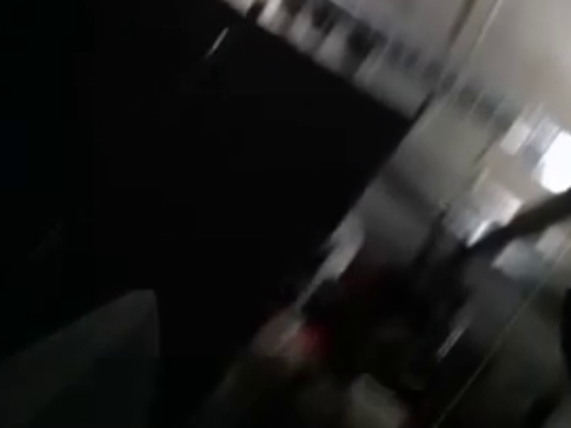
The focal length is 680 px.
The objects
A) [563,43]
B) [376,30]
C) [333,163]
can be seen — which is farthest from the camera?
[376,30]

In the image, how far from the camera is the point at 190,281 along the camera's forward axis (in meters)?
1.640

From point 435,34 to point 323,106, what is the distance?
2455mm

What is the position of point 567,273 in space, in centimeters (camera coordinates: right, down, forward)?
(198.8, 41.5, 475.2)

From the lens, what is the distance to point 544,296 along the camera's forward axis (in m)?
4.829

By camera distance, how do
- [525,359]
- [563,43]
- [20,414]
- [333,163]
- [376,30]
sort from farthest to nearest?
1. [525,359]
2. [376,30]
3. [563,43]
4. [333,163]
5. [20,414]

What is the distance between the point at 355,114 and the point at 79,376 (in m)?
1.571

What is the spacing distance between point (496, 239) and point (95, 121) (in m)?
3.557

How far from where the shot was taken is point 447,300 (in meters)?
0.713

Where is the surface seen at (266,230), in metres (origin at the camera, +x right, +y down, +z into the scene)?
(-0.044, 0.039, 1.611)

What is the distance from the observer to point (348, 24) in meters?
4.269

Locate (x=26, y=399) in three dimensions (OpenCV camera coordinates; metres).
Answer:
(-0.026, 0.019, 0.069)

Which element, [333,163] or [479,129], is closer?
[333,163]

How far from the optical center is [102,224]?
1715mm

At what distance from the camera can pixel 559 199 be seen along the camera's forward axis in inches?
135.63

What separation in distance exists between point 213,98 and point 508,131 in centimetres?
287.0

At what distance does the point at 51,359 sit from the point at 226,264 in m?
1.551

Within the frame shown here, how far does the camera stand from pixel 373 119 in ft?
5.253

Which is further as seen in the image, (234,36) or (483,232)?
(483,232)

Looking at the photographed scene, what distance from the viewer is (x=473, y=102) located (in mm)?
4080

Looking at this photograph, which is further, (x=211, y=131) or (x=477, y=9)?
(x=477, y=9)

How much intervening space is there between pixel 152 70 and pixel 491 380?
3.860m

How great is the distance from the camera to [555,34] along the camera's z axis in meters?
3.130
